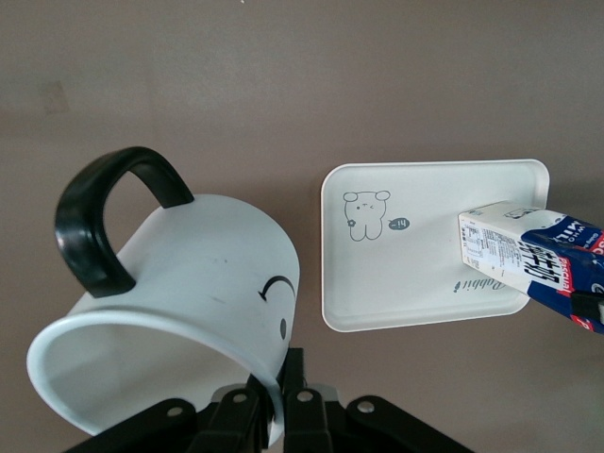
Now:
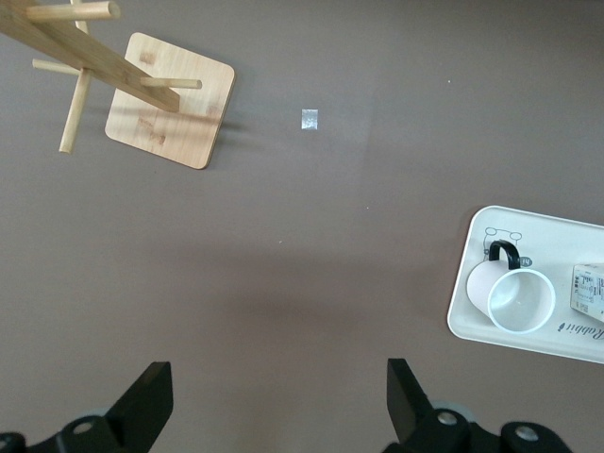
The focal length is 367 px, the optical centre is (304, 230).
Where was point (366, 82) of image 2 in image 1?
[121, 25]
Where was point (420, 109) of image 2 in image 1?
[212, 51]
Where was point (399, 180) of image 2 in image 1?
[213, 158]
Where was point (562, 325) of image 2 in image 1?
[458, 284]
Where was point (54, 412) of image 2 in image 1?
out of view
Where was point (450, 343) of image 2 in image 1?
[335, 340]
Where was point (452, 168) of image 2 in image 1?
[280, 126]
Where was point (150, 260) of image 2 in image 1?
out of view
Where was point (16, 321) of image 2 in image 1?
out of view
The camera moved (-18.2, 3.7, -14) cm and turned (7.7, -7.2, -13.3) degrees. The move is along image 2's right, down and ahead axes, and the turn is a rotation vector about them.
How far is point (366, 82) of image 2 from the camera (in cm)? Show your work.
In image 1: (121, 25)
Lens distortion: small
Corrected for the turn = (121, 25) rotated by (-7.7, 7.2, 13.3) degrees = (225, 65)
Disparity in x = 225 - 366 = -141 px
Pixels from centre = 225 - 304 = -79 px
Depth = (focal length * move right - pixels from centre * move ahead) / disparity = (367 * (-18.2) - (-79) * (-14)) / (-141) = (-6679.4 - 1106) / (-141) = -7785.4 / (-141) = 55.2 cm
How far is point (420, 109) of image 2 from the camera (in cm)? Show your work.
In image 1: (212, 51)
Lens distortion: small
Corrected for the turn = (212, 51) rotated by (-7.7, 7.2, 13.3) degrees = (298, 101)
Disparity in x = 298 - 420 = -122 px
Pixels from centre = 298 - 304 = -6 px
Depth = (focal length * move right - pixels from centre * move ahead) / disparity = (367 * (-18.2) - (-6) * (-14)) / (-122) = (-6679.4 - 84) / (-122) = -6763.4 / (-122) = 55.4 cm
